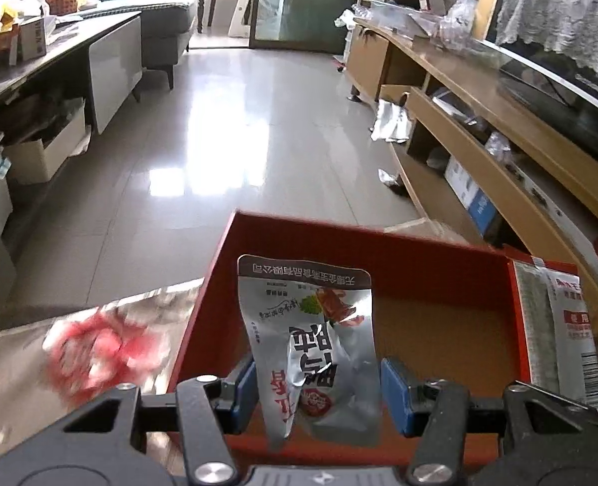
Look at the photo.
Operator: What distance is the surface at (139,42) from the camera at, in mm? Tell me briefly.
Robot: In camera coordinates, the surface at (139,42) has a depth of 1176 millimeters.
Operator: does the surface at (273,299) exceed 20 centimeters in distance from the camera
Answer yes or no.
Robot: no
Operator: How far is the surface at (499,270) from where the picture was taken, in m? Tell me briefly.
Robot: The surface at (499,270) appears at a camera distance of 0.283 meters.
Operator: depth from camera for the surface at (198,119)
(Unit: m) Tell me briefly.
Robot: Relative to the camera, the surface at (198,119) sits at a depth of 1.244 meters.
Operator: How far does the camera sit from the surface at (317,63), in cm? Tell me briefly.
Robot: In this image, the depth of the surface at (317,63) is roughly 207.0 centimeters.
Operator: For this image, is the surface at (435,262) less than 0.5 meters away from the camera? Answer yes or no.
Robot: yes
